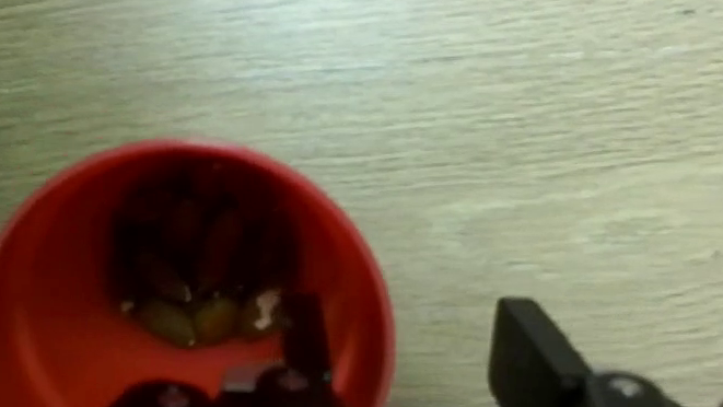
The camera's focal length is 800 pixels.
Please tell me the depth of pixel 506,7 as seen from the camera. Measure in m. 0.245
Which of the two, pixel 471,265 or pixel 190,205, is further from the camera? pixel 471,265
If you measured straight from pixel 652,9 to pixel 190,205 with a ruler, what would you get? Measure in m. 0.145
Q: distance between pixel 644,323 and pixel 471,265? Measure in m. 0.059
the depth at pixel 644,323? Measure in m. 0.265
Checking: how far is pixel 674,281 from my camera right now? Measure in m. 0.265
Need depth of pixel 652,9 from the camera. Measure in m. 0.252
